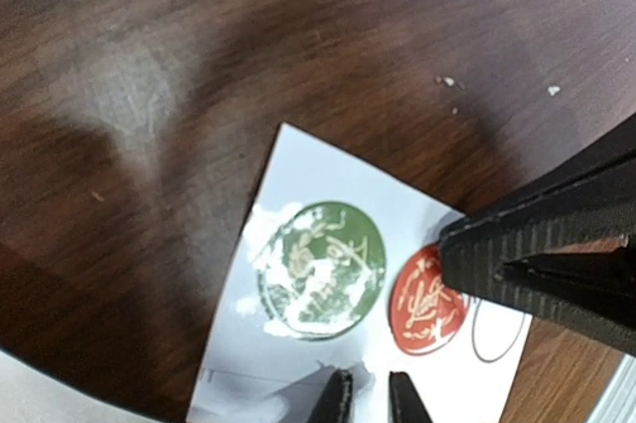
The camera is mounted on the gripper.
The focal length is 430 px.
Zoomed in at the bottom of this image and scrolling up, which of the round green sticker near (320, 268) or the small white glossy card near (282, 176) comes into view first?
(A) the small white glossy card (B) the round green sticker
(B) the round green sticker
On a slide of this picture viewed from its reverse side, which way from the round green sticker near (320, 268) is the round red sticker near (421, 306), left or right?
(A) right (B) left
(B) left
Listing the round red sticker near (421, 306) and the round green sticker near (320, 268) by position from left to right, someone accidentally reversed the order. Which ended up first, the round green sticker near (320, 268) or the round red sticker near (421, 306)?
(A) the round red sticker (B) the round green sticker
(A) the round red sticker
